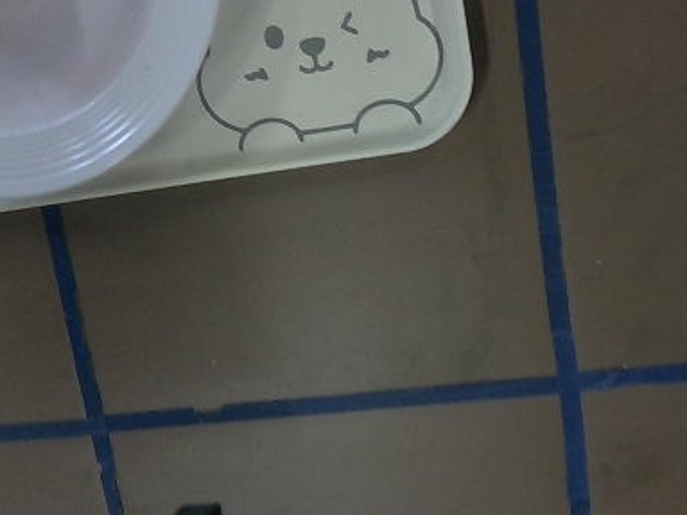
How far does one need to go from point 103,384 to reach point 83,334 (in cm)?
2.9

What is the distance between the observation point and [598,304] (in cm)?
38.8

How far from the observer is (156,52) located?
395 millimetres

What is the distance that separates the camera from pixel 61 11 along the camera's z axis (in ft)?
1.32

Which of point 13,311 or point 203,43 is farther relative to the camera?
point 13,311

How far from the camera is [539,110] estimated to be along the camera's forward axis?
370 millimetres

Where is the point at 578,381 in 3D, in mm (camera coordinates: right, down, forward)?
(114, 60, 400)

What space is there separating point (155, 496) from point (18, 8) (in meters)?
0.26

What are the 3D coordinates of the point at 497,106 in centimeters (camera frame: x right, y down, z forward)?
(7.0, -6.9, 37.3)

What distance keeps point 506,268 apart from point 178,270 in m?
0.16

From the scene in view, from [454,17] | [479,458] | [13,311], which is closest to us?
[454,17]

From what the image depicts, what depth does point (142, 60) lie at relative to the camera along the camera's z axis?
39.7 cm

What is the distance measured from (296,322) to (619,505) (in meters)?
0.18

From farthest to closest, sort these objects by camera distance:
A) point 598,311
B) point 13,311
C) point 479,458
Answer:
point 13,311, point 479,458, point 598,311

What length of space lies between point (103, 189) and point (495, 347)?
0.681ft

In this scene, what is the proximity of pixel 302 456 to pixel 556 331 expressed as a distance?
14.7cm

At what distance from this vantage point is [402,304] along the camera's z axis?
1.337 ft

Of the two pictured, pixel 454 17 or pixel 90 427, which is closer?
pixel 454 17

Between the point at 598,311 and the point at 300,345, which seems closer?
the point at 598,311

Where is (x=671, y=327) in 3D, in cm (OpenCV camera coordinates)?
(15.4, 3.3, 38.4)

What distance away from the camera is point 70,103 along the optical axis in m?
0.41

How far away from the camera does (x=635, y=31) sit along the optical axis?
0.35 metres

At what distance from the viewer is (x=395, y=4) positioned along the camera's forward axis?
0.37 meters
